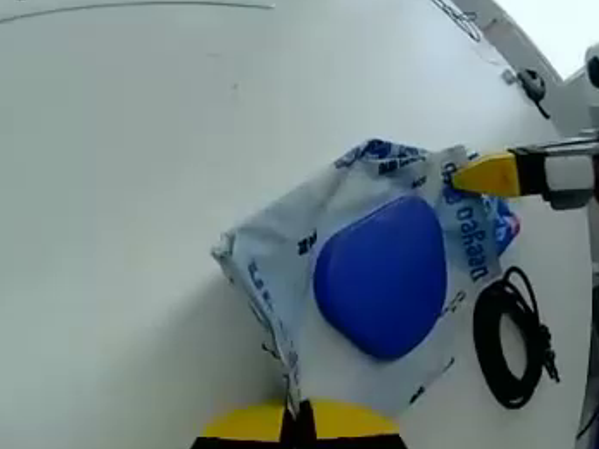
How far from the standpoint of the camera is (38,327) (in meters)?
0.102

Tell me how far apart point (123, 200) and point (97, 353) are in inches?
2.63

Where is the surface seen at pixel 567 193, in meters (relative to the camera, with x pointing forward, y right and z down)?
(0.180, 0.166, -0.021)

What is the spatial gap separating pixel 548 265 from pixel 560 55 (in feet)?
6.559

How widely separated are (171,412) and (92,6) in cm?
25.4

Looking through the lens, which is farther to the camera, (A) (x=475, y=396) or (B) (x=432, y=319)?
(A) (x=475, y=396)

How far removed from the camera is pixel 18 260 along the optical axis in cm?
10.8

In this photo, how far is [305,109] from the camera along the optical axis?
24.8cm

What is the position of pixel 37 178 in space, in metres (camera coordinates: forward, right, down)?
(0.126, -0.113, -0.021)

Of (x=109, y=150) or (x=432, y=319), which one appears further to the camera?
(x=432, y=319)

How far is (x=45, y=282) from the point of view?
0.111m

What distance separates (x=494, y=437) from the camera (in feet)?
0.648

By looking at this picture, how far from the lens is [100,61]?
6.80 inches

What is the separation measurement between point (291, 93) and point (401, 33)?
37.2cm

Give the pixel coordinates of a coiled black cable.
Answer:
[513, 339]

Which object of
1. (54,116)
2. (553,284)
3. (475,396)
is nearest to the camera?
(54,116)

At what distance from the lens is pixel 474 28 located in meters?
1.292

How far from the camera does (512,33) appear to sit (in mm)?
1691
